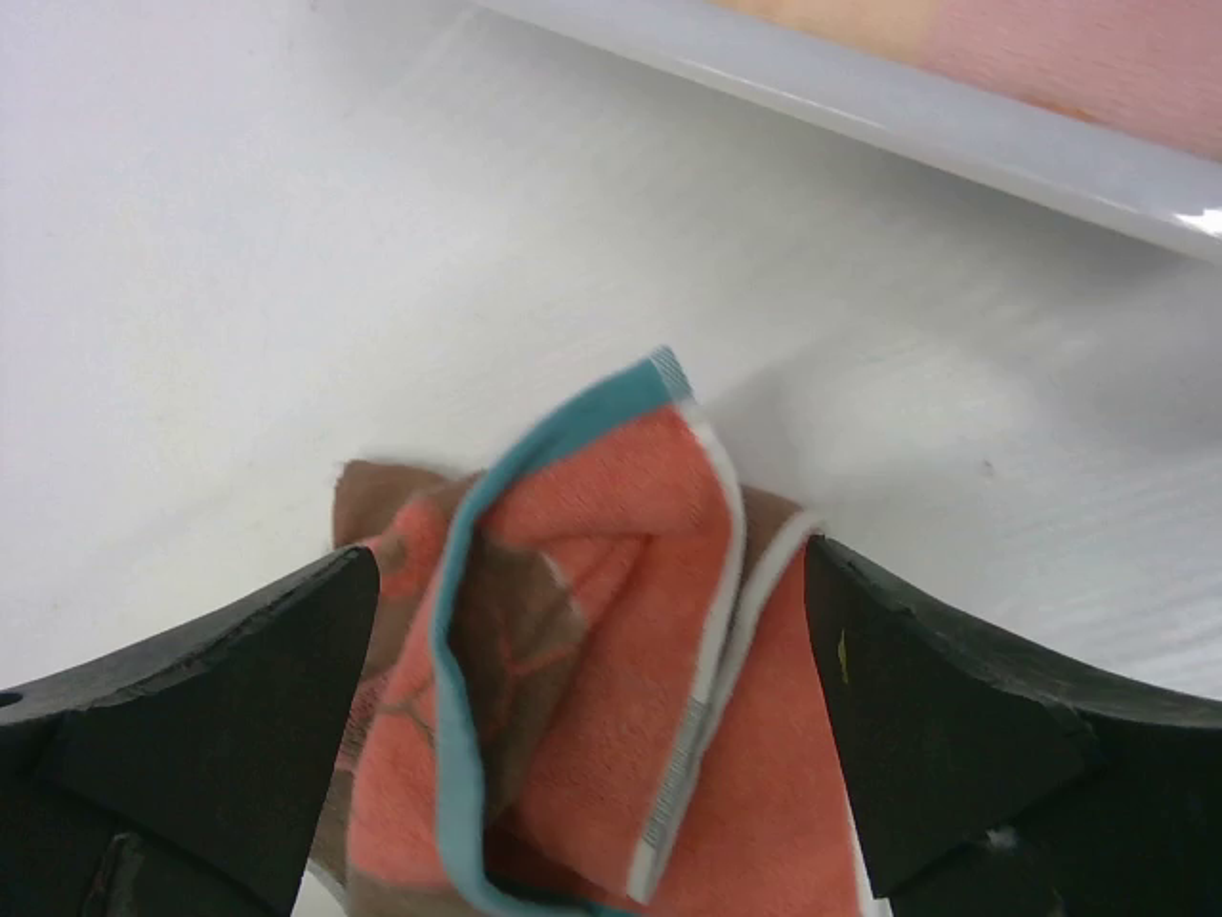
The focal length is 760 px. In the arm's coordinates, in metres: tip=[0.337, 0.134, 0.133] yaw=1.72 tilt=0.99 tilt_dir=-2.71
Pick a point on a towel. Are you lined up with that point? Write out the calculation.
Towel: at (587, 730)
Spot straight below the gripper: (694, 543)
Offset right in the image ~ -0.038 m
Offset up in the image ~ -0.058 m
Image right, in the arm's axes = (cos(yaw), sin(yaw)) = (cos(1.72), sin(1.72)) = (-0.149, 0.989)
Image up, in the arm's axes = (-sin(yaw), cos(yaw)) = (-0.989, -0.149)
Move = offset right * image right + offset up * image up = -0.038 * (-0.149, 0.989) + (-0.058) * (-0.989, -0.149) = (0.063, -0.029) m
Goal = tip + move = (0.337, 0.134) + (0.063, -0.029) = (0.400, 0.105) m
Length of the move = sqrt(0.063**2 + (-0.029)**2) = 0.069 m
Lined up (within 0.02 m)? 0.069 >= 0.02, so no
